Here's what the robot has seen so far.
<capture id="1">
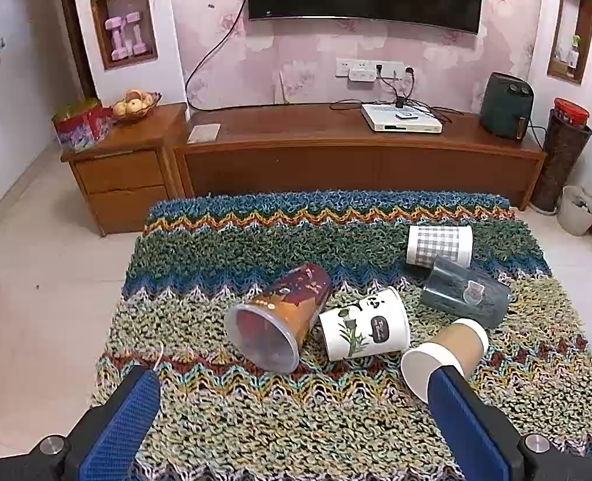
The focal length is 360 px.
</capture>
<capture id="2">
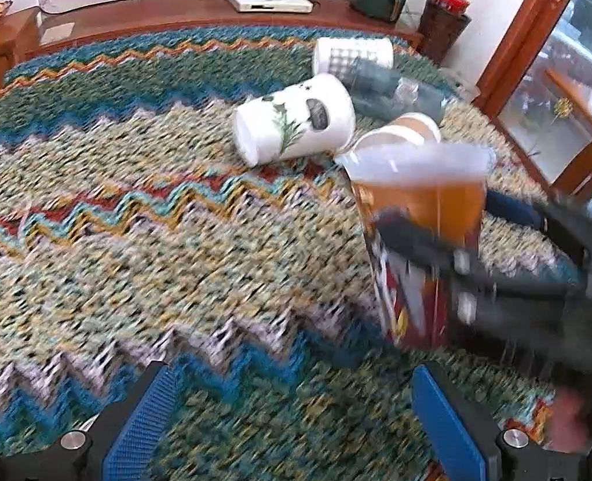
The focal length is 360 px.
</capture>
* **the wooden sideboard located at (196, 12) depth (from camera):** 113.6 centimetres
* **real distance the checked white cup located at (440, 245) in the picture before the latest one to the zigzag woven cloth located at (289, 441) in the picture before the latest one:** 29.3 centimetres
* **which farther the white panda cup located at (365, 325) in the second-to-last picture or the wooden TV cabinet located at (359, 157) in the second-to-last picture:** the wooden TV cabinet
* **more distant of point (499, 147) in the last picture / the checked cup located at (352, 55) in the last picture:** point (499, 147) in the last picture
